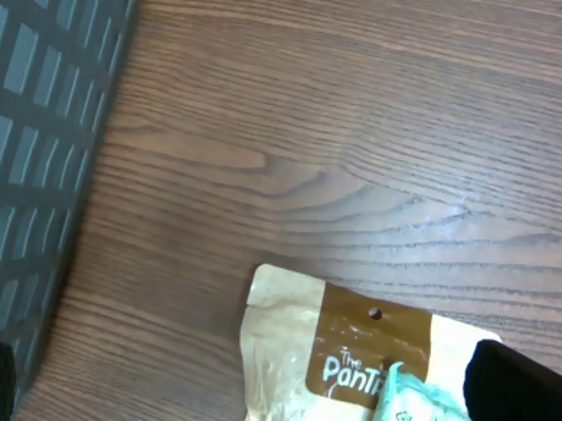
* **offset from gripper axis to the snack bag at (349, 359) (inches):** right 3, then down 5
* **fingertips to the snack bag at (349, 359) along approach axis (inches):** 5
